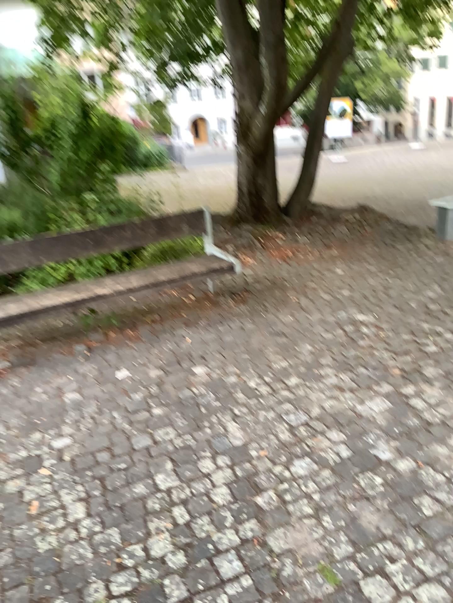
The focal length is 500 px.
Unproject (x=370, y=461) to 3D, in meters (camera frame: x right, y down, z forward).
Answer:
(0.61, 0.69, 2.15)

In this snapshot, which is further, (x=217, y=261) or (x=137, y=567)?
(x=217, y=261)

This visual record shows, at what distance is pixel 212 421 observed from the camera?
98.9 inches

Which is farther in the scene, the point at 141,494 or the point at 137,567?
the point at 141,494

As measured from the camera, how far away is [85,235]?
382 cm

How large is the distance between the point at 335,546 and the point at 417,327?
196cm

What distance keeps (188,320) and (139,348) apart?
546mm

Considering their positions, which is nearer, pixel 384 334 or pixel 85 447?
pixel 85 447

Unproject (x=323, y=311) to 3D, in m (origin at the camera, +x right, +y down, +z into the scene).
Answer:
(0.72, 0.08, 3.77)

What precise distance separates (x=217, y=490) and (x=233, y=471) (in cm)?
13

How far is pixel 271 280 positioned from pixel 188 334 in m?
1.24

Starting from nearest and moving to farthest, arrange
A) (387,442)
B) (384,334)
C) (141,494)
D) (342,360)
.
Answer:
(141,494), (387,442), (342,360), (384,334)

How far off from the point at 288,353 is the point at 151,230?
1571 mm

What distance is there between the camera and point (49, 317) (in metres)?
3.98

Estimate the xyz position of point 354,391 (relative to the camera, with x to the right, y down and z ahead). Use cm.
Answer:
(67, 49, 267)

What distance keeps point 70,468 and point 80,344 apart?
139 centimetres

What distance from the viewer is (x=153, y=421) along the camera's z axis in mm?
2551

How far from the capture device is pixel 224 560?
5.67 feet

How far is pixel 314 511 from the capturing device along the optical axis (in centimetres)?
191

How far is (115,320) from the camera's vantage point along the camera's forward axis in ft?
12.8

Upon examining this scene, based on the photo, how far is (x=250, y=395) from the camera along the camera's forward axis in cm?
271

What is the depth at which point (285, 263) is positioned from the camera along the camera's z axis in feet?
16.3

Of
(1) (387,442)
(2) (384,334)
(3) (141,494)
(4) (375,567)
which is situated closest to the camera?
(4) (375,567)
